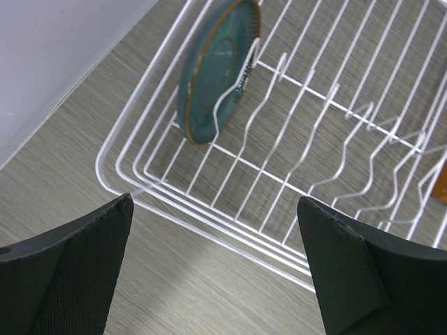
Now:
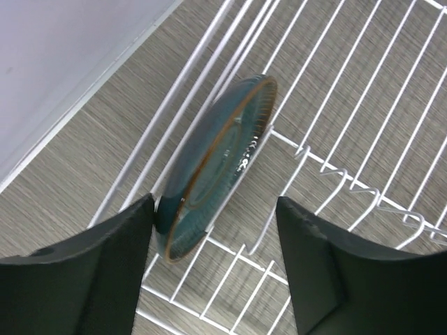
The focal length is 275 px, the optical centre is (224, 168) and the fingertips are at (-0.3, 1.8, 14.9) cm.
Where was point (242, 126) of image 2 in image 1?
[236, 46]
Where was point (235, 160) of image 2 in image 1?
[233, 78]
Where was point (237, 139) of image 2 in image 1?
[233, 58]
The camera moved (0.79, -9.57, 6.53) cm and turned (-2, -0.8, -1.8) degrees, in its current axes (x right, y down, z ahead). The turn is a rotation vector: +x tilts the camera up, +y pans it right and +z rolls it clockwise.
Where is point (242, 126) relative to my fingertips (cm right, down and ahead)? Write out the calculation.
In image 1: (236, 46)
Lens distortion: small
With the camera's turn undone = (236, 46) rotated by (2, 0.8, 1.8) degrees = (244, 35)
Parallax in y = 35 - 126 = -91 px
Pixels from centre = 35 - 168 = -133 px
Depth = (focal length · move down - pixels from centre · move ahead) / parallax = (275 · (-9.57) - (-133) · 6.53) / (-91) = (-2631.75 - (-868.49)) / (-91) = -1763.26 / (-91) = 19.4 cm
Right of the camera = (x - centre x) · depth / focal length = (242 - 224) · 19.4 / 275 = 1.3 cm
Down from the camera = (y - centre y) · depth / focal length = (126 - 168) · 19.4 / 275 = -3.0 cm
Offset = (right, down, depth) - fingertips = (1.3, -3.0, 19.4) - (-0.3, 1.8, 14.9) = (1.6, -4.8, 4.5) cm
Would the fingertips close on that exact spot? no
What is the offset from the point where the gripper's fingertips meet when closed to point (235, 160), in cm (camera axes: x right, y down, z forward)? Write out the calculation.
In image 1: (233, 78)
Lens distortion: small
With the camera's turn undone = (233, 78) rotated by (2, 0.8, 1.8) degrees = (240, 68)
Parallax in y = 68 - 160 = -92 px
Pixels from centre = 68 - 168 = -100 px
Depth = (focal length · move down - pixels from centre · move ahead) / parallax = (275 · (-9.57) - (-100) · 6.53) / (-92) = (-2631.75 - (-653)) / (-92) = -1978.75 / (-92) = 21.5 cm
Right of the camera = (x - centre x) · depth / focal length = (235 - 224) · 21.5 / 275 = 0.9 cm
Down from the camera = (y - centre y) · depth / focal length = (160 - 168) · 21.5 / 275 = -0.6 cm
Offset = (right, down, depth) - fingertips = (0.9, -0.6, 21.5) - (-0.3, 1.8, 14.9) = (1.2, -2.4, 6.6) cm
Would the fingertips close on that exact spot? no
